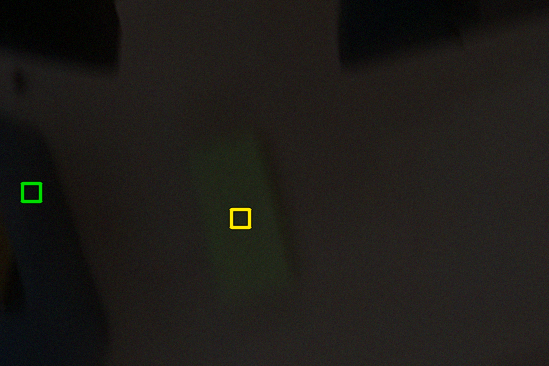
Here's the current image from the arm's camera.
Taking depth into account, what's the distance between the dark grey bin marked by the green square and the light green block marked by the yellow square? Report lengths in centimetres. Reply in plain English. Approximately 8.5 cm.
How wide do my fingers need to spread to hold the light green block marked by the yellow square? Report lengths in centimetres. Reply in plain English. 3.2 cm or so.
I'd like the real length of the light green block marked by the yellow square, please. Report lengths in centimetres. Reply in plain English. close to 6.1 cm
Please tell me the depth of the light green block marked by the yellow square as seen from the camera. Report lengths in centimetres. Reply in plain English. It's roughly 21.5 cm from the lens.
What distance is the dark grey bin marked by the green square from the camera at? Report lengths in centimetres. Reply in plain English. I'd estimate 22.1 cm.
